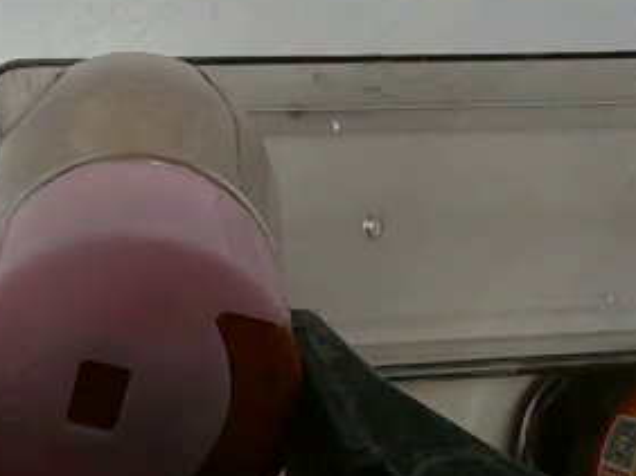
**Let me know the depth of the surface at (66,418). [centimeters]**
10.8 cm

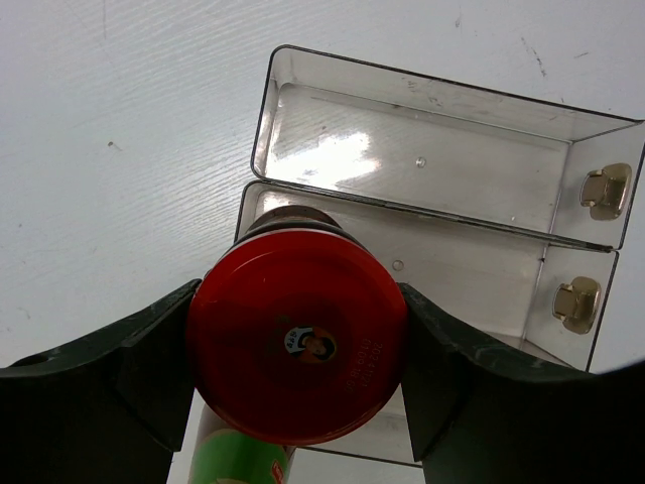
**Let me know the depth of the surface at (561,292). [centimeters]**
27.3 cm

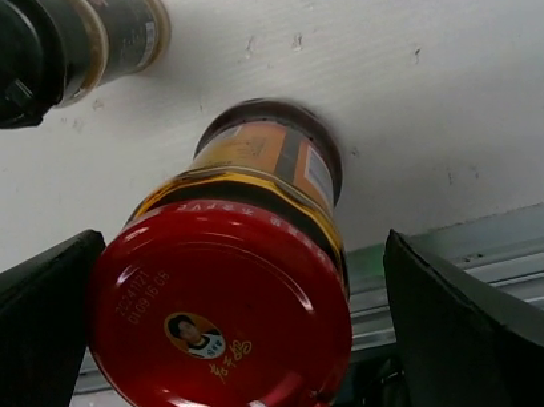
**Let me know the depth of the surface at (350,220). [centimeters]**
25.8 cm

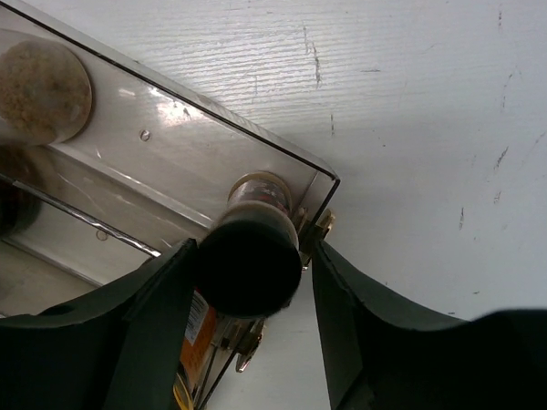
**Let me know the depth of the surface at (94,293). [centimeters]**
8.6 cm

